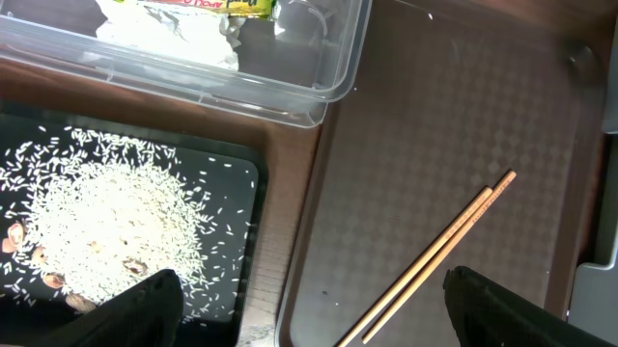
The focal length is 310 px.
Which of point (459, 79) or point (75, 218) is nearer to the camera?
point (75, 218)

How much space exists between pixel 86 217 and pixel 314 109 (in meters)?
0.24

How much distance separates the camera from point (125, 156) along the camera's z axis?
293 mm

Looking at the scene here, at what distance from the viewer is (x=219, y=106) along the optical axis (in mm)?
305

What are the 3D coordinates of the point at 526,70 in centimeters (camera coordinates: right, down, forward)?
(24.3, -11.7, 35.0)

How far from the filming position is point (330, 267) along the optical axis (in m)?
0.32

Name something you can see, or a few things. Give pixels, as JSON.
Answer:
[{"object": "snack wrapper", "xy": [194, 1]}]

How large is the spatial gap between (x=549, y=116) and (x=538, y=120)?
0.62 inches

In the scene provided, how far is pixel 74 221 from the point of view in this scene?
0.29 metres

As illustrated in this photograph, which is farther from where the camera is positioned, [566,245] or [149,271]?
[566,245]

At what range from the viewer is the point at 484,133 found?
0.34 m

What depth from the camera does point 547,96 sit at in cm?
35.2

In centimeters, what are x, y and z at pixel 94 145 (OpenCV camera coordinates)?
(-20.3, -2.7, 29.0)

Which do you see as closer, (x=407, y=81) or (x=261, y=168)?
(x=261, y=168)

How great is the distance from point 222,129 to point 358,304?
0.22 m

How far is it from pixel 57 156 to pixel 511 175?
45.8cm

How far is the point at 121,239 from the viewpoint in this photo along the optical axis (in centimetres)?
29.0

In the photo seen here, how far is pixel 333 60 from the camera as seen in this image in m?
0.31
